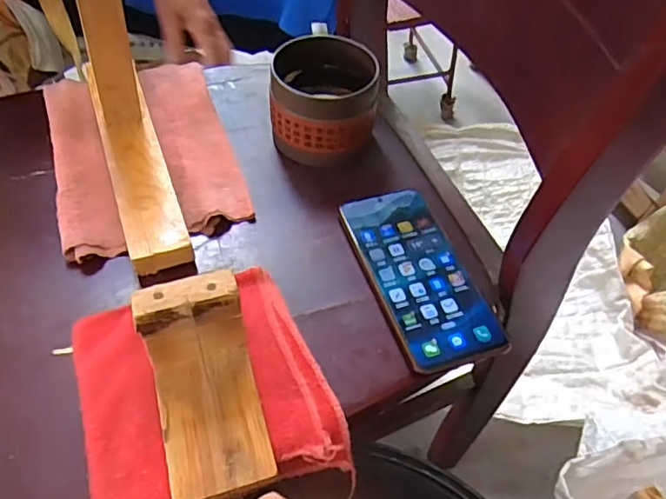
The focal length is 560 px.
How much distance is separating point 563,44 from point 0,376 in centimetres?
42.3

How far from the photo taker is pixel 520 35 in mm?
403

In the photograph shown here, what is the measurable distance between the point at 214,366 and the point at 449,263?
0.197 metres

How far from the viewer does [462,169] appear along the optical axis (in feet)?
3.472

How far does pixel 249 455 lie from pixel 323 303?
133mm

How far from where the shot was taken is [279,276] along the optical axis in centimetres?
44.4

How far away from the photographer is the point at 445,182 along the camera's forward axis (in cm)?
52.6

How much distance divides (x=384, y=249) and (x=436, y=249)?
0.042m

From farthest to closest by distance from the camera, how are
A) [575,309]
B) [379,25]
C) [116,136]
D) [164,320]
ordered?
[575,309]
[379,25]
[116,136]
[164,320]

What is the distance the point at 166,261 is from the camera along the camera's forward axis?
1.401 ft

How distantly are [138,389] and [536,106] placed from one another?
32.4 cm

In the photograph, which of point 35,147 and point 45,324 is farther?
point 35,147

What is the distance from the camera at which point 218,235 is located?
46.7 cm

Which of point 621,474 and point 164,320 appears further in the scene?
point 621,474

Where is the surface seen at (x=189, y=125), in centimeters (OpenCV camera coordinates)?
(-13.6, -11.8, 53.6)

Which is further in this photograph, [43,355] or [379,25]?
[379,25]

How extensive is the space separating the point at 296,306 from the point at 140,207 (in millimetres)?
148

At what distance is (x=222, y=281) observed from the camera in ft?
1.091

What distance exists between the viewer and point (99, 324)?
0.391m

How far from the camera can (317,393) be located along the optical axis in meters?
0.377

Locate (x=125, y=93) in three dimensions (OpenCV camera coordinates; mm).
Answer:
(-181, -136, 493)

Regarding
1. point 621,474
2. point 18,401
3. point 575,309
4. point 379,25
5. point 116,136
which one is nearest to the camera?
point 18,401

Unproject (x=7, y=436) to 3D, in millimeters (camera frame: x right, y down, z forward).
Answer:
(-204, 117, 353)
